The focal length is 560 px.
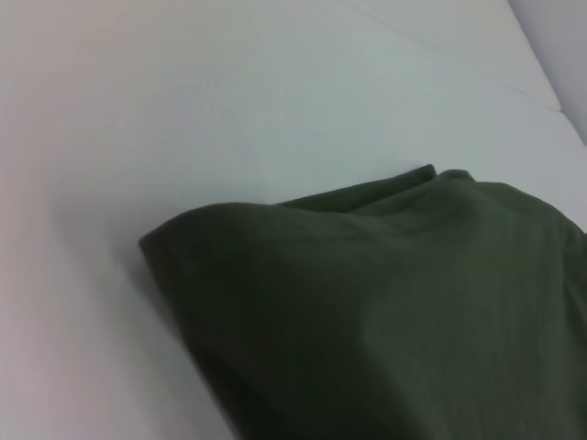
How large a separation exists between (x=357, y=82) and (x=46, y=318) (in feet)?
0.842

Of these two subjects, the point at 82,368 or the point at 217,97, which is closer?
the point at 82,368

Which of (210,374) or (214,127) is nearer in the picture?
(210,374)

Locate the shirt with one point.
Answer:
(385, 302)

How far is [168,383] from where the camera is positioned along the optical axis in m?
0.174

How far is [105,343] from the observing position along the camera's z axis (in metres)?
0.166

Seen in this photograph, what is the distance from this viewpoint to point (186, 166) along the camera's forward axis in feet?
0.726

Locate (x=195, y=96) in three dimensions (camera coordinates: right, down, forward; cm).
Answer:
(-4.0, -5.5, 24.4)

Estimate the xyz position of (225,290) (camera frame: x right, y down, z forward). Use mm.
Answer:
(-20, 22, 179)

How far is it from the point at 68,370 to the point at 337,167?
180mm

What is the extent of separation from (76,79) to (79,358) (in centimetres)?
10.2

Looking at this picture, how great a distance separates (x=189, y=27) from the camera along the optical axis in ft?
0.860

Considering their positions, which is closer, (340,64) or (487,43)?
(340,64)

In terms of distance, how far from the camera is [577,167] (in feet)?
2.104

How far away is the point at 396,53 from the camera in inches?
16.64

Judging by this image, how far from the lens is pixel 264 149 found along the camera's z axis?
26.0 cm

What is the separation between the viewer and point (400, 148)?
358mm

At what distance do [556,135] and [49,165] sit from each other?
60.2cm
